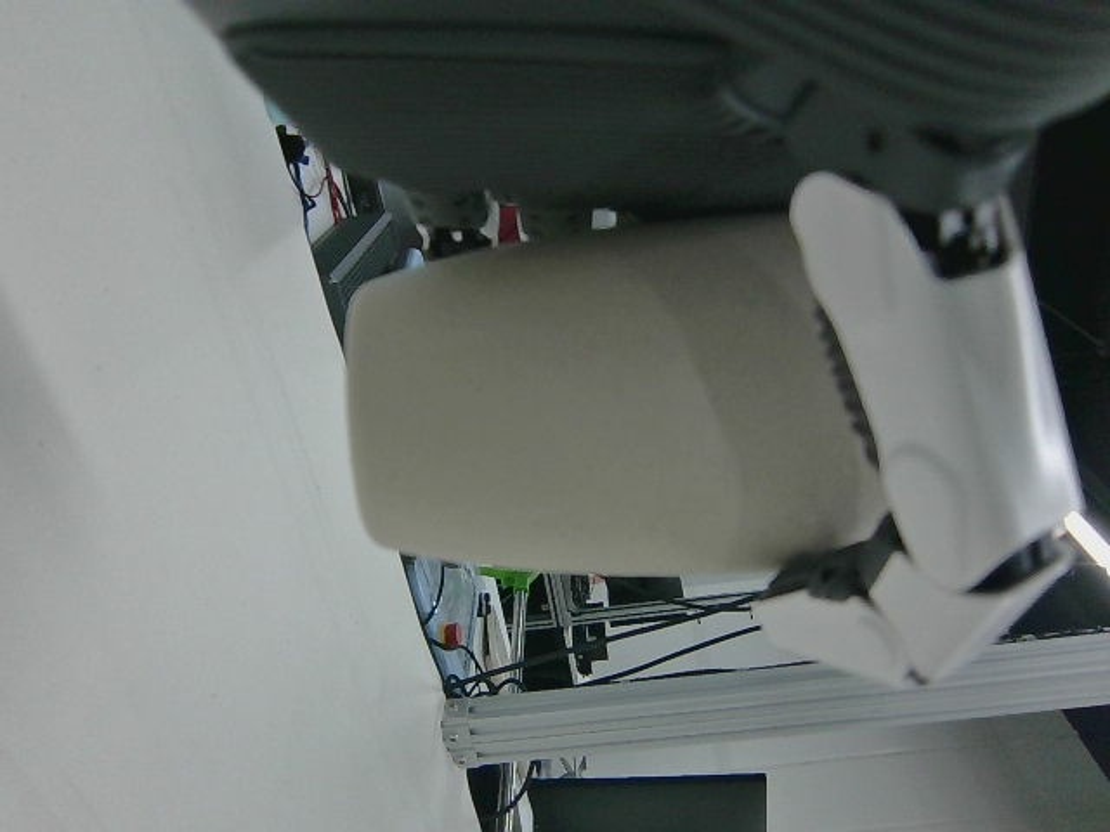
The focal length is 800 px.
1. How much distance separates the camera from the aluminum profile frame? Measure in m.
The aluminum profile frame lies at roughly 0.728 m from the camera.
